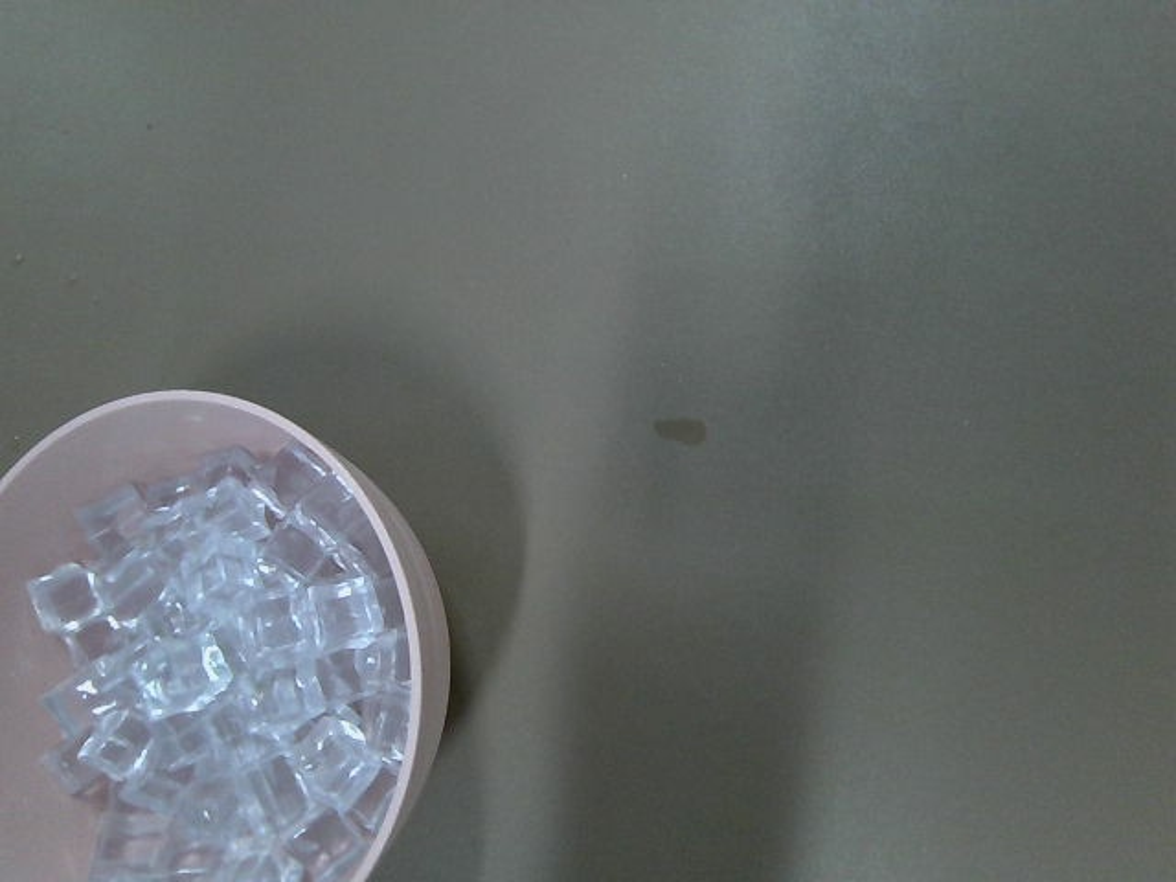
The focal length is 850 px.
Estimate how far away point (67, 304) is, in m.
0.441
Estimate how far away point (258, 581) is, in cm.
32.3
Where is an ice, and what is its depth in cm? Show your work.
Pixel: (63, 596)
Endpoints: (55, 570), (77, 628)
Size in pixels = sqrt((77 - 55)^2 + (628 - 570)^2) = 62 px
Actual size ≈ 2.6 cm
Distance = focal length * actual size / size in pixels = 850 * 2.6 / 62 = 35.6 cm
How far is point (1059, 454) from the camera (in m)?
0.313
